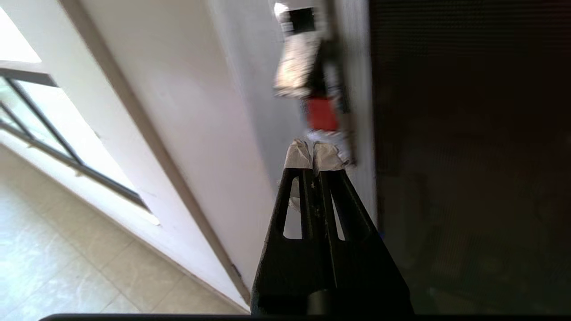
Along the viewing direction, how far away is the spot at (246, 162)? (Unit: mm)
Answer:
About 591 millimeters from the camera.
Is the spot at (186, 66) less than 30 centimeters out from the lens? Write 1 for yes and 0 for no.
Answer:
0
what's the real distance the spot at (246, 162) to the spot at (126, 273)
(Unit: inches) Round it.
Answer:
Around 68 inches, point to point.
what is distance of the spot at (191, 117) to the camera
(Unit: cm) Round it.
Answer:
Around 61 centimeters.
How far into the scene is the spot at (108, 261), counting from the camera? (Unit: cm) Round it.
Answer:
The spot at (108, 261) sits about 192 centimeters away.
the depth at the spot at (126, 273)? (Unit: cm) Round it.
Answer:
Looks like 183 centimeters.
